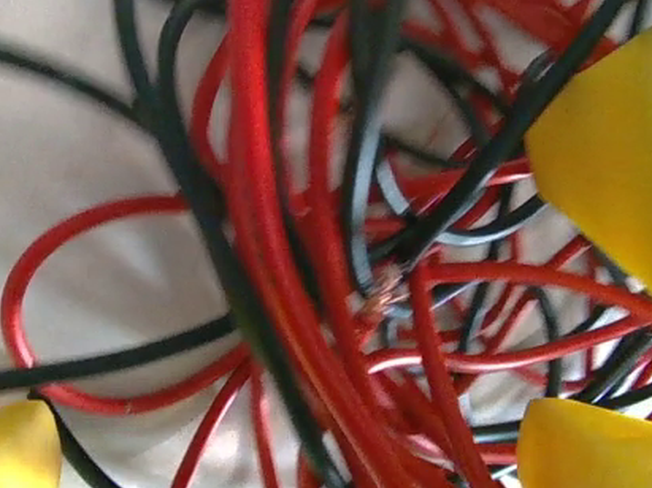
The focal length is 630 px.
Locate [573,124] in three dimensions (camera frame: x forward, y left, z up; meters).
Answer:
(0.088, -0.034, 0.017)

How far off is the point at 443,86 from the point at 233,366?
7.7 cm

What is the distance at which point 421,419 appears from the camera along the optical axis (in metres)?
0.128

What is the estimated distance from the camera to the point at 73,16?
0.106 meters

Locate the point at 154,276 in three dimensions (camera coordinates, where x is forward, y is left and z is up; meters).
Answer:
(0.117, 0.032, -0.006)

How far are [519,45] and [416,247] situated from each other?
0.069 m

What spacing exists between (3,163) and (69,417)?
0.155 ft

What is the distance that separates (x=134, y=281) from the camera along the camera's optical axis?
0.115m

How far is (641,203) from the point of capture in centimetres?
7.7

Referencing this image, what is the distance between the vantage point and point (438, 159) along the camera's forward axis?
14.5 cm

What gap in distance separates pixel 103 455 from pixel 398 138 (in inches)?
3.52

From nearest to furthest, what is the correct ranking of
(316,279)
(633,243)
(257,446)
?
(633,243), (316,279), (257,446)

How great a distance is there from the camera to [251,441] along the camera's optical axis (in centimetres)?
13.1

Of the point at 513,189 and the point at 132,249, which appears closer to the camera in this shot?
the point at 132,249

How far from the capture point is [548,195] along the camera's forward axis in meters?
0.100

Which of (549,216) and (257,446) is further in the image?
(549,216)

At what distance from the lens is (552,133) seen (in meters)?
0.095

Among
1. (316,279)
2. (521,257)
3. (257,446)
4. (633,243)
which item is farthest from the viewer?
(521,257)

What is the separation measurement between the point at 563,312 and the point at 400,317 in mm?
57

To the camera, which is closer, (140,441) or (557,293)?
(140,441)

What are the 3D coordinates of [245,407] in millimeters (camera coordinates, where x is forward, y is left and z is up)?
(130, 17, -34)

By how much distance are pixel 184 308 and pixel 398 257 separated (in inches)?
1.66

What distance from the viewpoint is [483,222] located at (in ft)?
0.481
